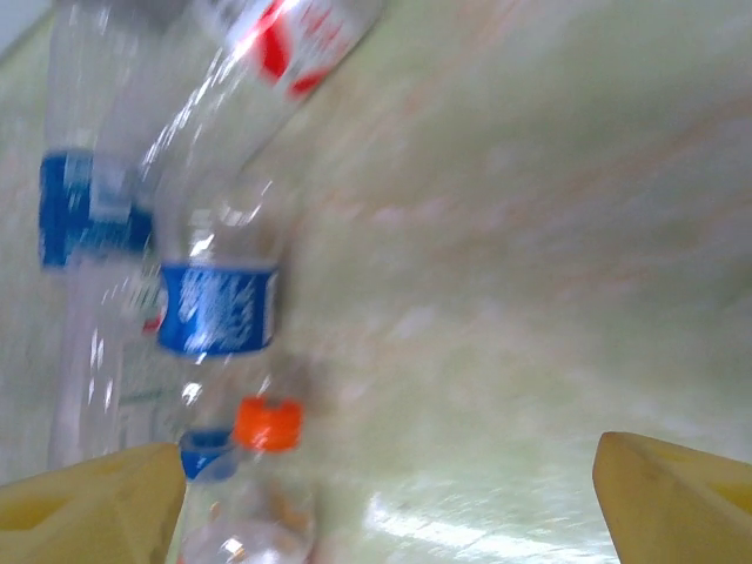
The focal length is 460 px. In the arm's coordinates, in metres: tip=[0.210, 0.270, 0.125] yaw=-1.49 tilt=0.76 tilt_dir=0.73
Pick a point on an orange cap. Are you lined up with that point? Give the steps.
Orange cap: pixel (268, 423)
Spot straight below the gripper: (522, 401)
Gap right in the picture: about -0.100 m
Gap up in the picture: about -0.008 m
Picture right, in the arm's axes = (cos(yaw), sin(yaw)) = (cos(-1.49), sin(-1.49)) = (0.081, -0.997)
Picture up, in the arm's axes = (-sin(yaw), cos(yaw)) = (0.997, 0.081)
Move = gap right * picture right + gap up * picture up = -0.100 * (0.081, -0.997) + (-0.008) * (0.997, 0.081) = (-0.016, 0.099) m
New position = tip + move = (0.210, 0.270) + (-0.016, 0.099) = (0.194, 0.369) m
Length of the move = sqrt((-0.016)^2 + 0.099^2) = 0.100 m
Lined up (within 0.02 m)? 0.100 >= 0.02, so no
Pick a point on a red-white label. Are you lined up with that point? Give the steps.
Red-white label: pixel (294, 29)
Spot straight below the gripper: (522, 401)
Gap right in the picture: about -0.080 m
Gap up in the picture: about 0.170 m
Picture right, in the arm's axes = (cos(yaw), sin(yaw)) = (cos(-1.49), sin(-1.49)) = (0.081, -0.997)
Picture up, in the arm's axes = (-sin(yaw), cos(yaw)) = (0.997, 0.081)
Move = gap right * picture right + gap up * picture up = -0.080 * (0.081, -0.997) + 0.170 * (0.997, 0.081) = (0.163, 0.094) m
New position = tip + move = (0.210, 0.270) + (0.163, 0.094) = (0.373, 0.364) m
Length of the move = sqrt(0.163^2 + 0.094^2) = 0.188 m
Lined up (within 0.02 m)? 0.188 >= 0.02, so no
